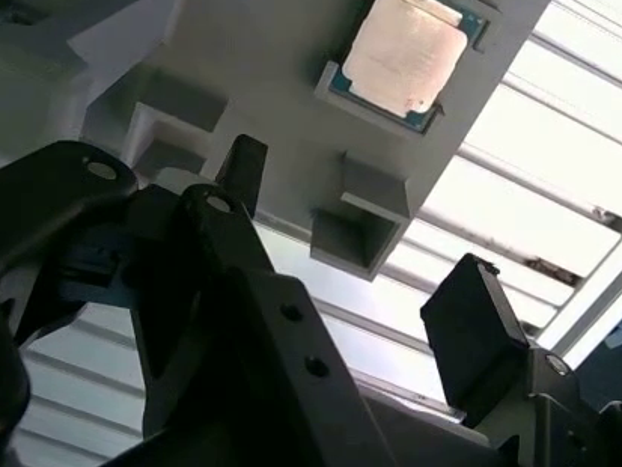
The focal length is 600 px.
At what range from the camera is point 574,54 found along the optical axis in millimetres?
267

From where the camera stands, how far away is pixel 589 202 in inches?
11.96

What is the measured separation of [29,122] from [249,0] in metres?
0.142

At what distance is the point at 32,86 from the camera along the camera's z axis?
138 mm

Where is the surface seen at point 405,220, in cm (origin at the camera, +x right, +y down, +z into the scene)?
(4.2, -0.6, 26.4)

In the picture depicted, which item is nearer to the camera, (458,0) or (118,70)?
(118,70)

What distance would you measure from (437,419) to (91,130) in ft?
0.815

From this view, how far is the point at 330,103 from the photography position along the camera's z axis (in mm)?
278

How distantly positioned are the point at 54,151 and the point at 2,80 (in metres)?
0.048

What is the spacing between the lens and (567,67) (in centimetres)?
27.0

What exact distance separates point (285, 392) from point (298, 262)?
261 mm

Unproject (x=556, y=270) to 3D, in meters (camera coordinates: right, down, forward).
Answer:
(0.137, 0.021, 0.329)

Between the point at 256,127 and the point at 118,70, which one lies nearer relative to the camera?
the point at 118,70

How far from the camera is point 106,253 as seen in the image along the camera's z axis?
10.0 cm

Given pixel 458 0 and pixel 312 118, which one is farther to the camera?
pixel 312 118

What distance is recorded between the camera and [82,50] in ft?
0.526

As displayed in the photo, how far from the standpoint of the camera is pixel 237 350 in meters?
0.082
